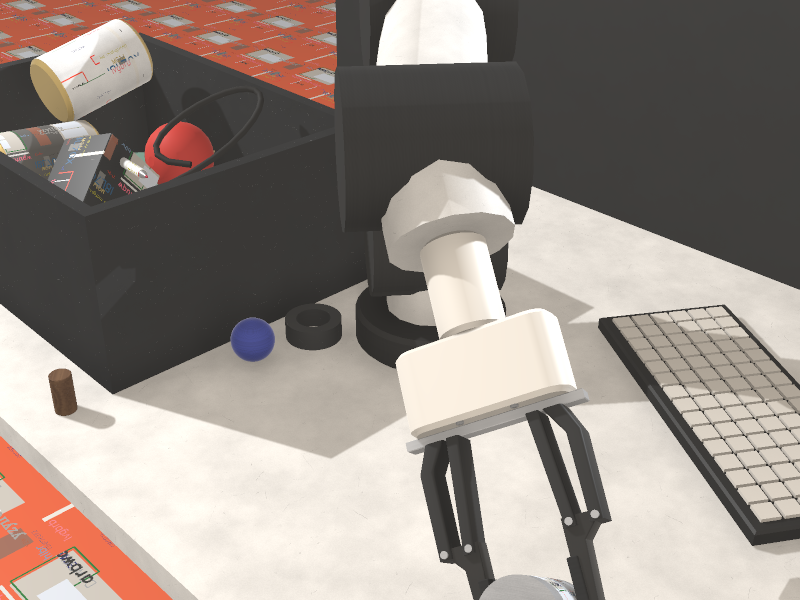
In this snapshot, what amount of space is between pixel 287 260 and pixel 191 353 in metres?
0.126

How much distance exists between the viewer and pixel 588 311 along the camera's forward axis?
1043 mm

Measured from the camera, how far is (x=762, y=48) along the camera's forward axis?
3.621 feet

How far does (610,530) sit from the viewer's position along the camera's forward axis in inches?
30.54

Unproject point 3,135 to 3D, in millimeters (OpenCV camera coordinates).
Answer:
(-395, -164, 1060)

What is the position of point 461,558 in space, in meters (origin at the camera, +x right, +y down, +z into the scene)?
(0.035, 0.146, 0.602)

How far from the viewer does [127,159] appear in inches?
40.22

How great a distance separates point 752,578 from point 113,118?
0.885m

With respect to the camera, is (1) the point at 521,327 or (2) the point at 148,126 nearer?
(1) the point at 521,327

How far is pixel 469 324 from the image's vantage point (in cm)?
62.6

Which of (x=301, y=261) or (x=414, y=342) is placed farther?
(x=301, y=261)

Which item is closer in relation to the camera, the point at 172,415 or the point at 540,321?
the point at 540,321

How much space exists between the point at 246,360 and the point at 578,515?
0.443 metres

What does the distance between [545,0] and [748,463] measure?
68.0 centimetres

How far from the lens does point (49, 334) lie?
0.978m

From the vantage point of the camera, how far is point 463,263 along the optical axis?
2.096 ft

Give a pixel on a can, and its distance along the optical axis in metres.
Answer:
(91, 70), 1.111 metres

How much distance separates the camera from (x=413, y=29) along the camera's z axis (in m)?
0.746
